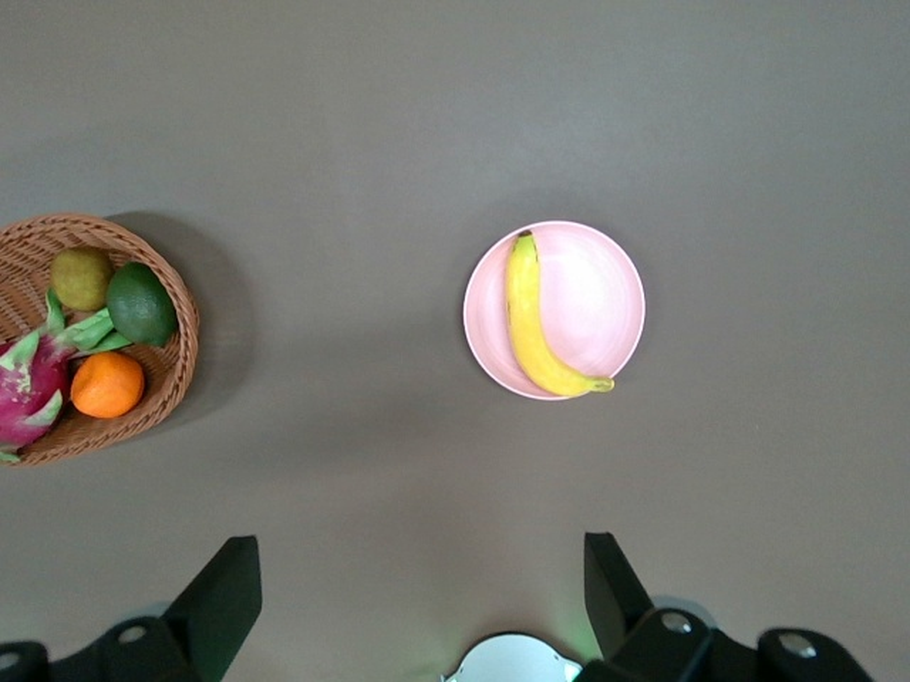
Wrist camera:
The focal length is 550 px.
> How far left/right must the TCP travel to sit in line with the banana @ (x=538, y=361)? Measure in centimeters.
About 10.1 cm to the right, I think.
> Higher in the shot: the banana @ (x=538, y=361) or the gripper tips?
In the shot, the banana @ (x=538, y=361) appears higher than the gripper tips.
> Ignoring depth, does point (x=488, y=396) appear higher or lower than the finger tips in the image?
Point (x=488, y=396) is higher in the image.
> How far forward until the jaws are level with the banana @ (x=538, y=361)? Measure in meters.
0.431 m or so.
